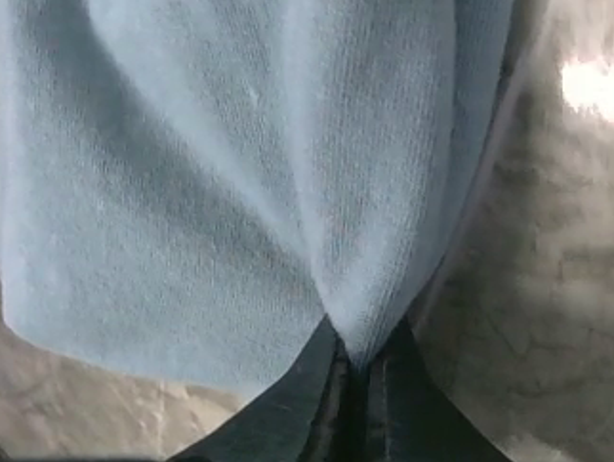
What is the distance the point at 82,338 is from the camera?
0.195 m

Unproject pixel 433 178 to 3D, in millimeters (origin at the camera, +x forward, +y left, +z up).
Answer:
(109, -19, 8)

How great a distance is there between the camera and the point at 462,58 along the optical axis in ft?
0.348

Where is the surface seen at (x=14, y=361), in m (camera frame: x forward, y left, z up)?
(0.383, 0.142, -0.064)

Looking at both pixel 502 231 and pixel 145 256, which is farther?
pixel 145 256

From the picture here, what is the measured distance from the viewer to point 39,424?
0.403 m

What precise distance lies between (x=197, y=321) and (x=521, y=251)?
8.1cm

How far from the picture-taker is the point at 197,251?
0.163 meters

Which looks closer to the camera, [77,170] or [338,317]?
[338,317]

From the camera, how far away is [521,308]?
123 mm

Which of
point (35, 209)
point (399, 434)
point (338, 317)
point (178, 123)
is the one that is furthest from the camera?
point (35, 209)

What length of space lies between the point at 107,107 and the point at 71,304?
0.052 meters

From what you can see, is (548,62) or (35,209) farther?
(35,209)

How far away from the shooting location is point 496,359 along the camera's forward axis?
13.3 centimetres

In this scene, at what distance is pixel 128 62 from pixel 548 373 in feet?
0.347

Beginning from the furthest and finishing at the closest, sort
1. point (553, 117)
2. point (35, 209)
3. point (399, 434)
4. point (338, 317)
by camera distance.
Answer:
point (35, 209) → point (338, 317) → point (553, 117) → point (399, 434)

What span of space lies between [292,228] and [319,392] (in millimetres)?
52

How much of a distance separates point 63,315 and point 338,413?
0.118 meters

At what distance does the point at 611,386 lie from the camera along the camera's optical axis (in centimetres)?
11.6

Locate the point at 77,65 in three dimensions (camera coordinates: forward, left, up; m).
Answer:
(0.168, 0.049, 0.036)

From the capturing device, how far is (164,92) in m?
0.158

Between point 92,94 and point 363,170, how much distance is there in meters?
0.081

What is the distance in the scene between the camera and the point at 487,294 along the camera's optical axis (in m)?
0.128
